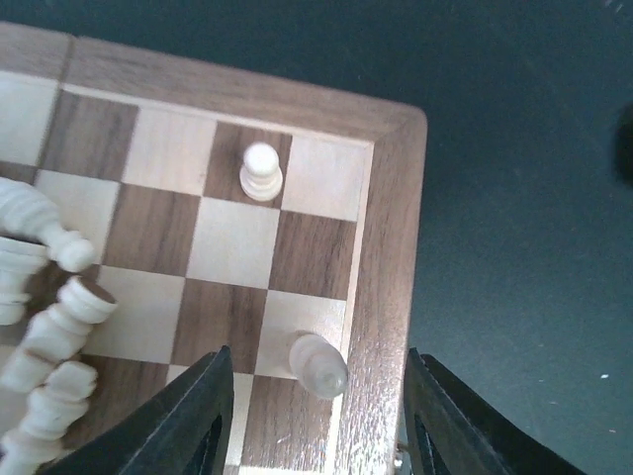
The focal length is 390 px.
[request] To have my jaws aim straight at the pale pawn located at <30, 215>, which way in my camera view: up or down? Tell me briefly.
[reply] Up in the wrist-cam view.
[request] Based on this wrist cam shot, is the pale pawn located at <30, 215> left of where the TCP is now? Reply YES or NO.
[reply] YES
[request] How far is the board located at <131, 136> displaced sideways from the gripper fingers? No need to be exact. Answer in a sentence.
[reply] It comes to 3 inches to the left.
